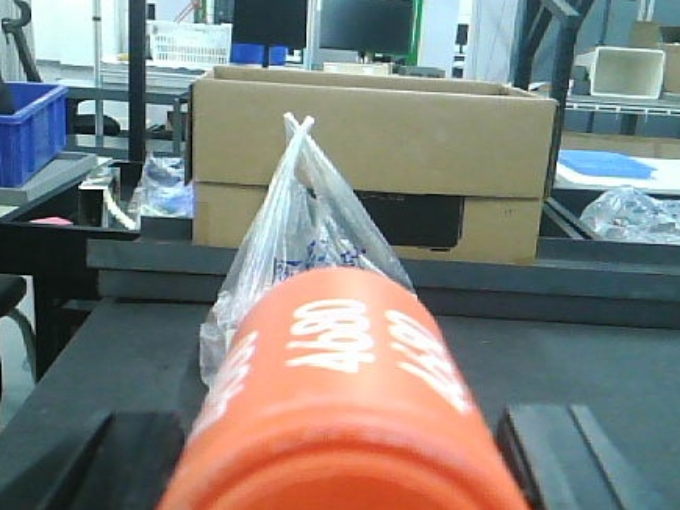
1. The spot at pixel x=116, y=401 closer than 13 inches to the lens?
Nope
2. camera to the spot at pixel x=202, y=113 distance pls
35.8 inches
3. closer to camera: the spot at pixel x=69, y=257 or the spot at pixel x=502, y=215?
The spot at pixel x=502, y=215
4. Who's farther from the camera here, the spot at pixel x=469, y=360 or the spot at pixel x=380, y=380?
The spot at pixel x=469, y=360
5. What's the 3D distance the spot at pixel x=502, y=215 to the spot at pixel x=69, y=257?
28.7 inches
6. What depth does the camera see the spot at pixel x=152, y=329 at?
35.8 inches
